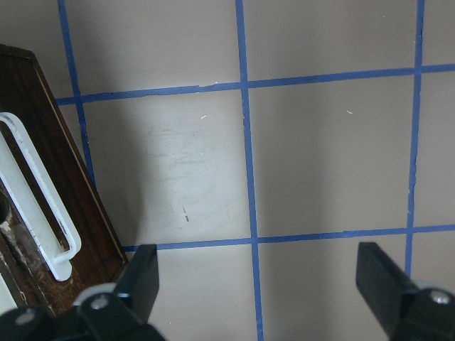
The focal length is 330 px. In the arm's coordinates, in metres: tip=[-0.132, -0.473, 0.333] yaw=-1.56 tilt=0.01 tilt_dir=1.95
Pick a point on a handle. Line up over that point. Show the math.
Handle: at (57, 258)
Where the gripper would land: (248, 148)
Offset right in the image ≈ -0.203 m
Offset up in the image ≈ -0.090 m
Image right, in the arm's axes = (cos(yaw), sin(yaw)) = (cos(-1.56), sin(-1.56)) = (0.011, -1.000)
Image up, in the arm's axes = (-sin(yaw), cos(yaw)) = (1.000, 0.011)
Move = offset right · image right + offset up · image up = -0.203 · (0.011, -1.000) + (-0.090) · (1.000, 0.011) = (-0.092, 0.202) m
Goal = tip + move = (-0.132, -0.473) + (-0.092, 0.202) = (-0.224, -0.271) m
Length of the move = √((-0.092)² + 0.202²) = 0.222 m
Lined up before the move (within 0.02 m)? 0.222 ≥ 0.02, so no
